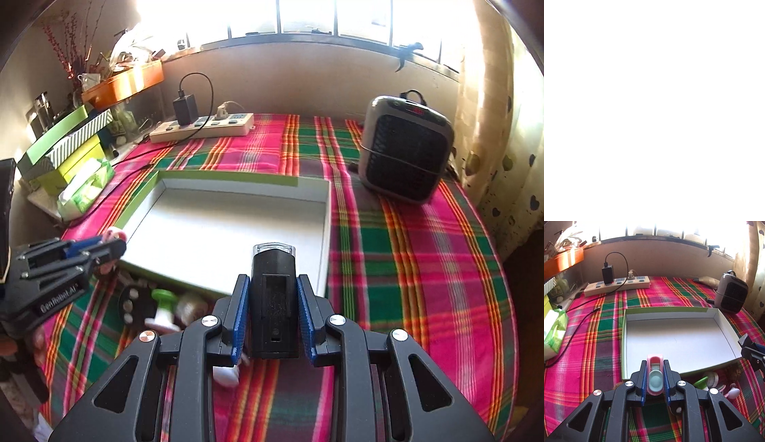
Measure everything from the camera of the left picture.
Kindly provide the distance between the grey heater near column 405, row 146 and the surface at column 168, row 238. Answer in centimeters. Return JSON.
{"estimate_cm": 29.7}

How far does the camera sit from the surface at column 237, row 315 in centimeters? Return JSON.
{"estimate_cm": 8.2}

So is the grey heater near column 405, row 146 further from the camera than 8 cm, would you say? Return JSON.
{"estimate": true}

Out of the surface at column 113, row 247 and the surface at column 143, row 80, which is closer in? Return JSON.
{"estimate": "surface at column 113, row 247"}

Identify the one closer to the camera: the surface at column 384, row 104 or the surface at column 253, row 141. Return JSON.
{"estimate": "surface at column 384, row 104"}

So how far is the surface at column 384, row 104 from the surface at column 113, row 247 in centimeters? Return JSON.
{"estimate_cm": 31.0}

